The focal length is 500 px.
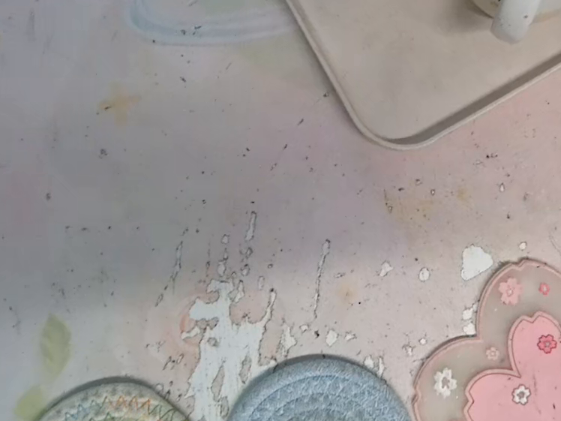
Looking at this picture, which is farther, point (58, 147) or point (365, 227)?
point (58, 147)

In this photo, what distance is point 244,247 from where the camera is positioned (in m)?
0.31

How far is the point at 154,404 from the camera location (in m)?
0.30

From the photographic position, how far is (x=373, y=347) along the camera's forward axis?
0.29 m

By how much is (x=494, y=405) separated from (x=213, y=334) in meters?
0.17

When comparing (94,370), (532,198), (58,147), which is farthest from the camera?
(58,147)

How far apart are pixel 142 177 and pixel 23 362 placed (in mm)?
112

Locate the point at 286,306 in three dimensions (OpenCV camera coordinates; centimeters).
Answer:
(0.6, 5.3, 30.2)

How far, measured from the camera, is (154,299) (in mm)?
317

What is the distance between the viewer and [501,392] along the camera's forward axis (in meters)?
0.27

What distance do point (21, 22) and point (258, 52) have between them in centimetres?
14.0

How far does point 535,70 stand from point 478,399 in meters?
0.20

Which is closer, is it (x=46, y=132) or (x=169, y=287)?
(x=169, y=287)

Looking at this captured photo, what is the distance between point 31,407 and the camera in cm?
31.8

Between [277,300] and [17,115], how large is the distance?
18.3cm

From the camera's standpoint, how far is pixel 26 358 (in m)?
0.32

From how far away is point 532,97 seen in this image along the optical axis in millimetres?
296

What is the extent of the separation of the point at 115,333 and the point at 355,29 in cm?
21.8

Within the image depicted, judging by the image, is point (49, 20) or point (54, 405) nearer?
point (54, 405)

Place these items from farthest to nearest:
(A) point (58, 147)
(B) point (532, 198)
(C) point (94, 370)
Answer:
(A) point (58, 147)
(C) point (94, 370)
(B) point (532, 198)

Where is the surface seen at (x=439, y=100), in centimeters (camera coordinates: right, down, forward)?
(10.0, -6.4, 30.5)

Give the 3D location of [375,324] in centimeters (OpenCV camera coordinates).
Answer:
(5.6, 6.3, 29.0)

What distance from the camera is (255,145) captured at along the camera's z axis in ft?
1.06
